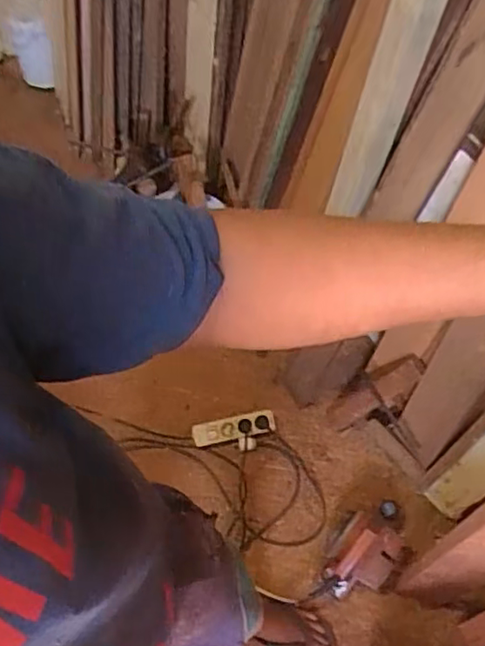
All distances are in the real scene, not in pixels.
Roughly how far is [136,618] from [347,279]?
0.27m

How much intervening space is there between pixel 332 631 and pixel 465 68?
1.11 m

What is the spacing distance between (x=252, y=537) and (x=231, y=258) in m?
1.12

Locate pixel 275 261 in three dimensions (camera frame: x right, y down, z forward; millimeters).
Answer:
(20, -34, 392)

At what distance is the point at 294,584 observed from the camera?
4.265ft

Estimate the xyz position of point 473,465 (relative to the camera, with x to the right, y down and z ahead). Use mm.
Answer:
(484, 309, 1238)

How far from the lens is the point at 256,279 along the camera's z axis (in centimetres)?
39.6

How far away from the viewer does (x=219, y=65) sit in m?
1.63

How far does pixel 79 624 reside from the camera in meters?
0.30

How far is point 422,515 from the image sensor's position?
139.8cm

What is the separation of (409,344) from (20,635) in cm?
121.1

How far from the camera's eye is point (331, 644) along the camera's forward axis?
4.024ft

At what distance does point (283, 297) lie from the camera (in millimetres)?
391

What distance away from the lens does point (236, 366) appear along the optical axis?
1.62 meters

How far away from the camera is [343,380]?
1.52 m

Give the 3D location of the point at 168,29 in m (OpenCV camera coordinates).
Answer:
(-0.194, -0.723, 1.693)
